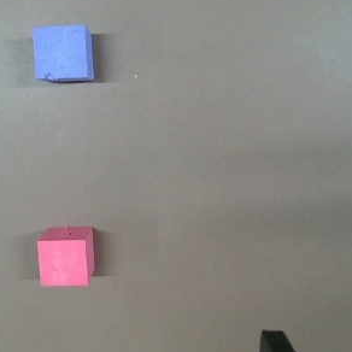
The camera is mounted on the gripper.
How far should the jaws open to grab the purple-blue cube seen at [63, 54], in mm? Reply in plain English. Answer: Just about 65 mm.
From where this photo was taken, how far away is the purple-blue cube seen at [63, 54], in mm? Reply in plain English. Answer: Approximately 533 mm.
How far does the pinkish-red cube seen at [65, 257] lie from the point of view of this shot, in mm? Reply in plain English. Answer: It's roughly 575 mm from the lens.
